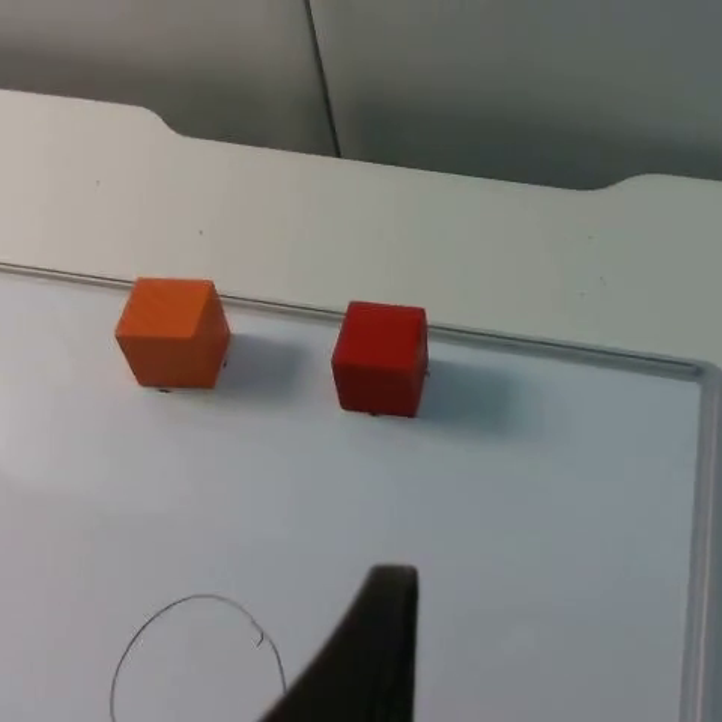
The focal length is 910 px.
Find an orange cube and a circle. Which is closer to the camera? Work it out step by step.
Orange cube: pixel (172, 333), depth: about 55.4 cm
Circle: pixel (202, 656), depth: about 49.1 cm
Compare the depths: 49.1 < 55.4
Closer: circle
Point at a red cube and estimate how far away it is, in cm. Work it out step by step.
Location: (382, 360)
Edge pixels: (374, 414), (385, 305)
Size in pixels = sqrt((385 - 374)^2 + (414 - 305)^2) = 110 px
True size: about 6.9 cm
Distance = focal length * true size / size in pixels = 910 * 6.9 / 110 = 57.1 cm
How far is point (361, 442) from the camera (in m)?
0.566
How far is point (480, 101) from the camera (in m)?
0.733
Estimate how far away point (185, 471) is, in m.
0.558
